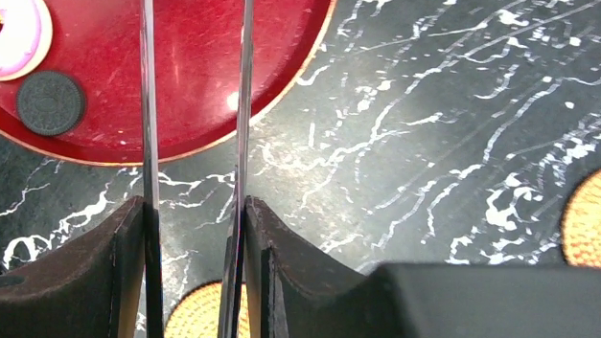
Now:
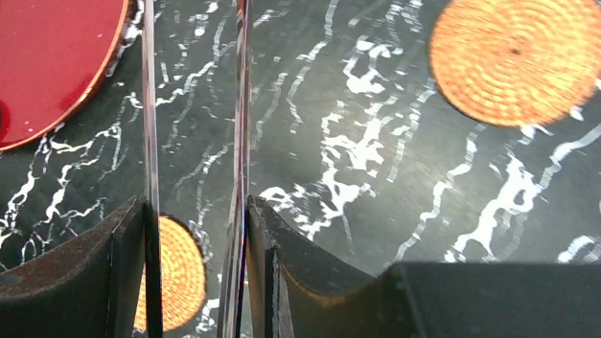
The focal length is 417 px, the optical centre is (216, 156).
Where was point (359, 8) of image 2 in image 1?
[520, 145]
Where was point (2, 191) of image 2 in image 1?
[55, 203]
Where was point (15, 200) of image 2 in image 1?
[72, 220]
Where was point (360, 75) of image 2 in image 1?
[500, 208]
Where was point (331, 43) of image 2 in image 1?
[484, 168]
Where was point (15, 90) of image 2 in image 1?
[116, 86]
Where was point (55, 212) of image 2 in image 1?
hidden
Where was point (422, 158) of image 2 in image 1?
hidden
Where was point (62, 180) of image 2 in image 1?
hidden
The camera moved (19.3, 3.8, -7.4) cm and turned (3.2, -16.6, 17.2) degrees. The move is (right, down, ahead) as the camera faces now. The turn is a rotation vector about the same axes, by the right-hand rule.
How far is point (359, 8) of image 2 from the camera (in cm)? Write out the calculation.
Match in image 1: (520, 145)
Lens distortion: small
Without the rotation = (520, 145) rotated by (-3.2, 16.6, -17.2) degrees = (736, 29)
Shift in x = 736 - 359 = 377 px
Pixels from centre = 736 - 216 = 520 px
Depth = (focal length × move right - pixels from centre × move ahead) / shift = (417 × 19.3 - 520 × (-7.4)) / 377 = (8048.1 - (-3848)) / 377 = 11896.1 / 377 = 31.6 cm
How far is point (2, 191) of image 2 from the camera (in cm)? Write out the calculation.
Match in image 1: (55, 203)
Lens distortion: small
Without the rotation = (55, 203) rotated by (-3.2, 16.6, -17.2) degrees = (203, 249)
Shift in x = 203 - 2 = 201 px
Pixels from centre = 203 - 216 = -13 px
Depth = (focal length × move right - pixels from centre × move ahead) / shift = (417 × 19.3 - (-13) × (-7.4)) / 201 = (8048.1 - 96.2) / 201 = 7951.9 / 201 = 39.6 cm
